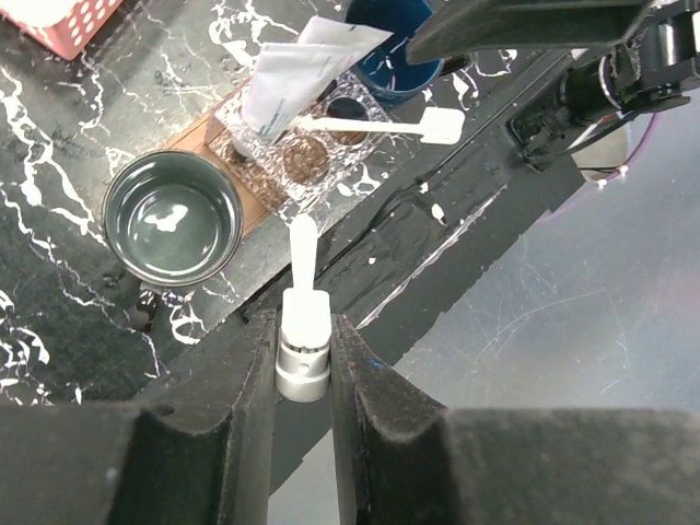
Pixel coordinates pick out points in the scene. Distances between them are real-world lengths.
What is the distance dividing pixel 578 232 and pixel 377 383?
55.2 cm

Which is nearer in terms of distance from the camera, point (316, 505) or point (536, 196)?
point (316, 505)

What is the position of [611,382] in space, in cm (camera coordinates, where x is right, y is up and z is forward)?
(31.1, -14.3, 58.8)

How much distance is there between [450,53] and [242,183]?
251 mm

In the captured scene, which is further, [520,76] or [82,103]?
[520,76]

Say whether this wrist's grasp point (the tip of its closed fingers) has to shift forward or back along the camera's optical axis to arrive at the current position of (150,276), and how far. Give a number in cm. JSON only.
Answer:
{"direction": "forward", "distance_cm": 14.6}

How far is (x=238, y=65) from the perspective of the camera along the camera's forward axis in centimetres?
43.2

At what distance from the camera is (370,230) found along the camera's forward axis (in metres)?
0.483

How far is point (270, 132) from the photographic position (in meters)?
0.328

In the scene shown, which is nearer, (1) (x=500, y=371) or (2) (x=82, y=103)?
(2) (x=82, y=103)

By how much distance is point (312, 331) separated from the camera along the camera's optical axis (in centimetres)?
12.5

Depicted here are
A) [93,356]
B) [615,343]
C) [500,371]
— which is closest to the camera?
[93,356]

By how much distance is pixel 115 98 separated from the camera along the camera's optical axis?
0.391 meters

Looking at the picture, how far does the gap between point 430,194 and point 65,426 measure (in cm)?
49.3

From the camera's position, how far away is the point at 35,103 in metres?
0.368

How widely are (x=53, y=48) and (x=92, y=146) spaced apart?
0.080 metres

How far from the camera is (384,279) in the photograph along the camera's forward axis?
483 millimetres

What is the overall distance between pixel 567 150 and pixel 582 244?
0.112 metres

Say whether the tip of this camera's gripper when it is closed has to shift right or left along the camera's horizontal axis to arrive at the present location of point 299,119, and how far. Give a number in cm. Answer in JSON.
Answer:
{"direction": "left", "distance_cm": 2.2}

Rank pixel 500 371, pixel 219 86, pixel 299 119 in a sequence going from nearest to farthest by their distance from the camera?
pixel 299 119 < pixel 219 86 < pixel 500 371

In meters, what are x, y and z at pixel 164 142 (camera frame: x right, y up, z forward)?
(-0.164, 0.106, 0.405)

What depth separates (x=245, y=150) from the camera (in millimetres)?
331

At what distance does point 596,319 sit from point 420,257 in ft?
0.803

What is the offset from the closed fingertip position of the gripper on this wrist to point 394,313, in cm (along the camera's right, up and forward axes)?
(5.9, -3.2, 33.5)

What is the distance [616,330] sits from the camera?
1.942ft

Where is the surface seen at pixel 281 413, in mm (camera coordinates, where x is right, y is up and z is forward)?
(-65, -142, 439)

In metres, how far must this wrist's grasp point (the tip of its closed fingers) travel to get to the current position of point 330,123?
0.241
